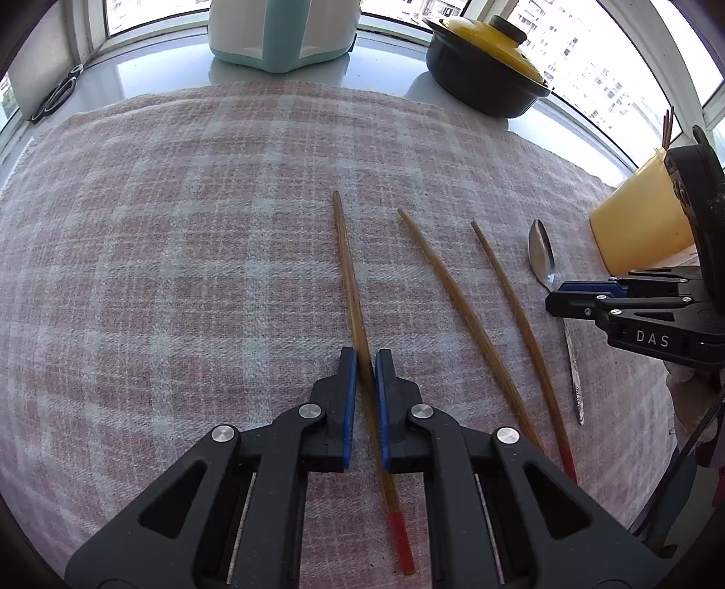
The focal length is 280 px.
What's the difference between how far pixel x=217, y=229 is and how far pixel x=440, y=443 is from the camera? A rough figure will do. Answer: ~71 mm
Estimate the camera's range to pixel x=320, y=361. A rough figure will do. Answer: ~123 mm
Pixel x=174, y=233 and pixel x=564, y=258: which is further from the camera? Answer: pixel x=564, y=258
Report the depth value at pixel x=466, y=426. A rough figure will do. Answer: ~128 mm
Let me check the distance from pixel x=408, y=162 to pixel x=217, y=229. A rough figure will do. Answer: ~136 mm
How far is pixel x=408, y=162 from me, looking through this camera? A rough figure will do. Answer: ~186 mm
